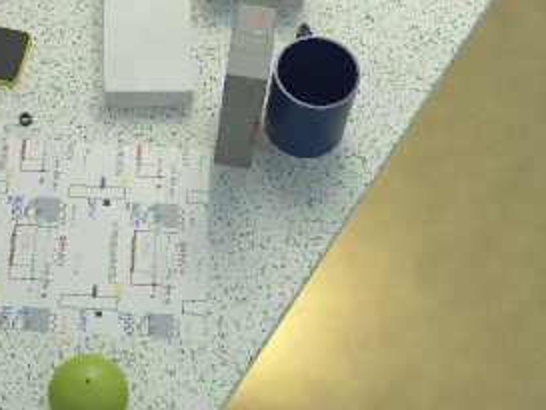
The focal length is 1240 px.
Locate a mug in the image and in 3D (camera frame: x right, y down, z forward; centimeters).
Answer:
(315,83), at (4.4, -12.9, 130.9)

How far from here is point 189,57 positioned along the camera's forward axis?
1294 mm

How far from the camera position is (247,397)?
2007 millimetres

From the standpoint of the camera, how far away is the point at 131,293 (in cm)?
120.0

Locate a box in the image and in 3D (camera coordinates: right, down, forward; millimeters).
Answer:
(147, 29), at (-134, -187, 1305)

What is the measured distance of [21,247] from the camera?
120.8 centimetres

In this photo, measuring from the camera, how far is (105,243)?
122.0 cm

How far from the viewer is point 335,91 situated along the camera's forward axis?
1.300m

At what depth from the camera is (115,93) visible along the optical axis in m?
1.268

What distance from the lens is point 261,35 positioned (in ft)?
3.757
